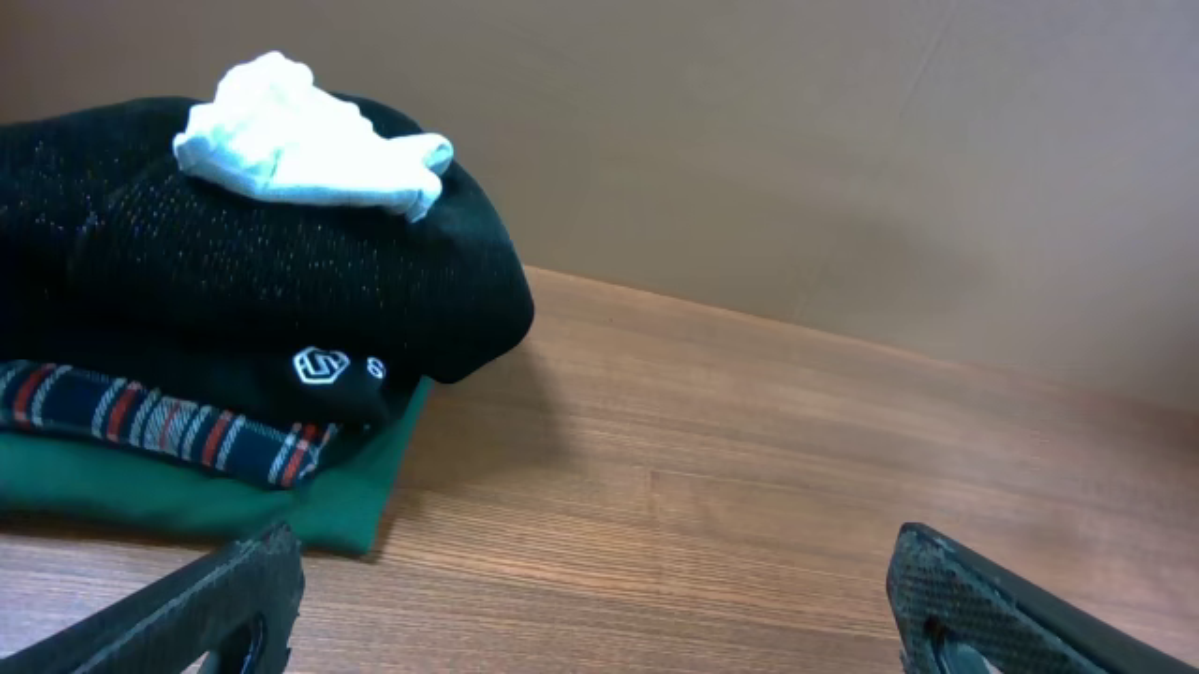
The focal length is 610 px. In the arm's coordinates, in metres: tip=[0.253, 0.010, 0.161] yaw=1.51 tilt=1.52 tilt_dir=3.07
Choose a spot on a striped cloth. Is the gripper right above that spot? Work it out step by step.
Striped cloth: at (60, 399)
Going straight down, the gripper lands: below the image
Offset right in the image ≈ -0.203 m
Offset up in the image ≈ 0.141 m
Image right, in the arm's axes = (cos(yaw), sin(yaw)) = (cos(1.51), sin(1.51)) = (0.061, 0.998)
Image up, in the arm's axes = (-sin(yaw), cos(yaw)) = (-0.998, 0.061)
Move = offset right × image right + offset up × image up = -0.203 × (0.061, 0.998) + 0.141 × (-0.998, 0.061) = (-0.153, -0.194) m
New position = tip + move = (0.253, 0.010) + (-0.153, -0.194) = (0.100, -0.184) m
Distance to move = √((-0.153)² + (-0.194)²) = 0.247 m
Lined up (within 0.02 m)? 0.247 ≥ 0.02, so no
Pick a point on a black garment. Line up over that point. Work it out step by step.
Black garment: at (197, 264)
Going straight down, the gripper lands: below the image
Offset right in the image ≈ -0.151 m
Offset up in the image ≈ 0.155 m
Image right, in the arm's axes = (cos(yaw), sin(yaw)) = (cos(1.51), sin(1.51)) = (0.061, 0.998)
Image up, in the arm's axes = (-sin(yaw), cos(yaw)) = (-0.998, 0.061)
Move = offset right × image right + offset up × image up = -0.151 × (0.061, 0.998) + 0.155 × (-0.998, 0.061) = (-0.164, -0.141) m
New position = tip + move = (0.253, 0.010) + (-0.164, -0.141) = (0.089, -0.131) m
Distance to move = √((-0.164)² + (-0.141)²) = 0.216 m
Lined up to begin with (within 0.02 m)? 0.216 ≥ 0.02, so no
